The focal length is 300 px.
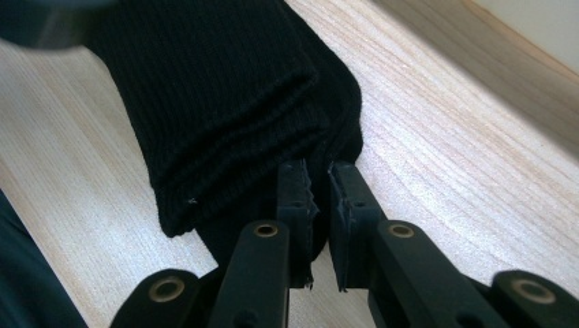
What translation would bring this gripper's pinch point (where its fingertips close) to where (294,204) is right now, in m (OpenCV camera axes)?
(-0.008, 0.002, -0.047)

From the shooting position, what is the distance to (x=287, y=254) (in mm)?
52

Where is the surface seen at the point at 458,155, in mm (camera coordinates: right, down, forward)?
(64, -3, 112)

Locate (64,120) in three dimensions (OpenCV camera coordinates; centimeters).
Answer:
(-11.3, -2.2, 14.9)

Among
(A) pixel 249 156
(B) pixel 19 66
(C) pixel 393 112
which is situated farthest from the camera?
(B) pixel 19 66

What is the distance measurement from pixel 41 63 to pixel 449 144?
204 mm

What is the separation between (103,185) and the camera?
0.457ft

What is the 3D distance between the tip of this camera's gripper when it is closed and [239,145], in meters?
0.032

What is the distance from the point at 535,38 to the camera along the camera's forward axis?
10.5cm

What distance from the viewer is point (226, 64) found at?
4.10 inches

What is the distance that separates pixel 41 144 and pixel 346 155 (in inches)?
6.01

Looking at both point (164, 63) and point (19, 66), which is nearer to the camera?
point (164, 63)

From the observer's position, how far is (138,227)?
13.3 centimetres

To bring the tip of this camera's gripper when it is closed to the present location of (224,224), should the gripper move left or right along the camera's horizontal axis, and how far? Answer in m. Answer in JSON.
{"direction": "left", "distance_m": 0.030}

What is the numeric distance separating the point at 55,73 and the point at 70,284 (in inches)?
4.23

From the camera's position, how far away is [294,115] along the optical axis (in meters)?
0.097

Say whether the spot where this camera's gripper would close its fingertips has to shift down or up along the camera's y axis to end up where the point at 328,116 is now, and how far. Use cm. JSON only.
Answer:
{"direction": "up", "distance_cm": 2.2}

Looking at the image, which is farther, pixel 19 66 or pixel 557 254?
pixel 19 66

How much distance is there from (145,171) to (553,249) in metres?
0.163

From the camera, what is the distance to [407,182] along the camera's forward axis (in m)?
0.114

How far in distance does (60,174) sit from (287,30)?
0.424 ft

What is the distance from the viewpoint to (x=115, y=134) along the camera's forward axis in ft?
0.466

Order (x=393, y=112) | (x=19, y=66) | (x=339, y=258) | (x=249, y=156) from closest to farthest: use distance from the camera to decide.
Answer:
1. (x=339, y=258)
2. (x=249, y=156)
3. (x=393, y=112)
4. (x=19, y=66)

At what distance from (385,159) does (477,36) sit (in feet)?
0.200

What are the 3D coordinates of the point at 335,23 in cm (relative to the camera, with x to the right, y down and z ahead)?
(2.0, -6.1, 12.9)

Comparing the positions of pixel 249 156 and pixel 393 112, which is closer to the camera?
pixel 249 156

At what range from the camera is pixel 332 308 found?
0.370 feet
